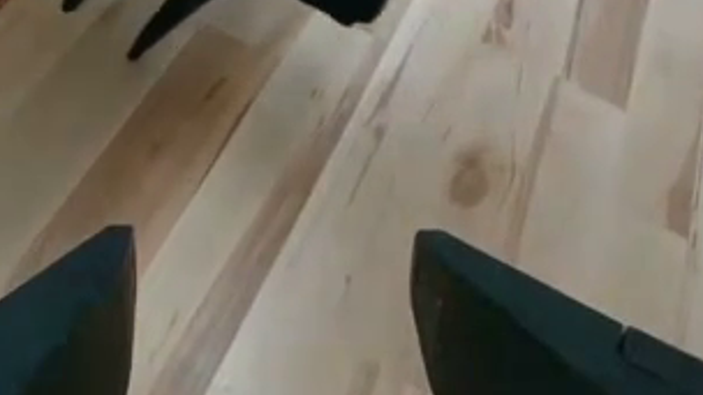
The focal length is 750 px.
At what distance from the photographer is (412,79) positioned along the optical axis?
41.5cm

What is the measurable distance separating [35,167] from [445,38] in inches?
9.70

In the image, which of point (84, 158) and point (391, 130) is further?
point (391, 130)

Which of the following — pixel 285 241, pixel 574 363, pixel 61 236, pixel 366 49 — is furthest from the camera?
pixel 366 49

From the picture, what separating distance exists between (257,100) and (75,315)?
30.2 cm

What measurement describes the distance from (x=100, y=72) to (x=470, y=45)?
21.7 centimetres

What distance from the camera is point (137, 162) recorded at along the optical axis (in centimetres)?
32.4

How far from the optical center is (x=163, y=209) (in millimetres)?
319

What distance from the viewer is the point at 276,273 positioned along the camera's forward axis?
0.326 m

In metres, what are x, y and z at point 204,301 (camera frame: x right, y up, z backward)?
(-0.061, -0.043, -0.307)

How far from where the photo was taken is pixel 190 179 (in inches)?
13.04

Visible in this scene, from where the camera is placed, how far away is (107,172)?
1.039 ft

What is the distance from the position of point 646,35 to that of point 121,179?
36.2 centimetres

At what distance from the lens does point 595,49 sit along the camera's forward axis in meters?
0.486

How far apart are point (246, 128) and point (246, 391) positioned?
0.125 meters

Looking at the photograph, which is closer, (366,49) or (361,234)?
(361,234)

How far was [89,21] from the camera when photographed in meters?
0.352

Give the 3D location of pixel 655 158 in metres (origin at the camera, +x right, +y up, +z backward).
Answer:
(0.168, 0.024, -0.455)

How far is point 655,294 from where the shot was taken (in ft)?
1.322

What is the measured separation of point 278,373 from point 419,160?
13.7 centimetres

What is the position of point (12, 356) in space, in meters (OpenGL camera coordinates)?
(-0.030, -0.014, -0.063)

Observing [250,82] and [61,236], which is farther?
[250,82]

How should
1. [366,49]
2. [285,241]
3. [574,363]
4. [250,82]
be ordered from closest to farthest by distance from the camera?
[574,363]
[285,241]
[250,82]
[366,49]
